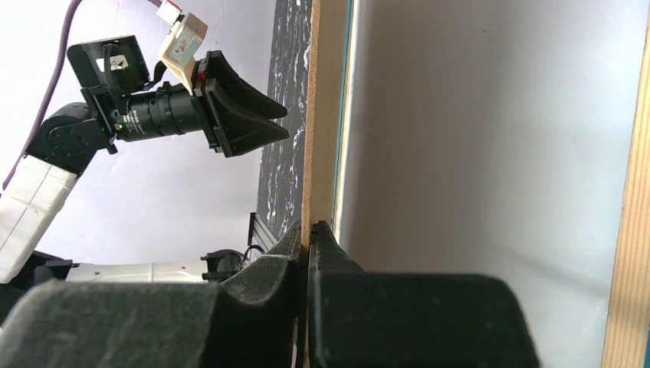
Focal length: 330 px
(1) What distance is the spot at column 416, row 77 from the camera at (inches)? Just the number.
Solution: 12.2
(2) Who's farther from the camera here, the spot at column 427, row 169 or the spot at column 370, row 95?
Solution: spot at column 370, row 95
(3) In terms of distance to the camera, which is greater: the spot at column 187, row 121 or the spot at column 280, row 57?
Solution: spot at column 280, row 57
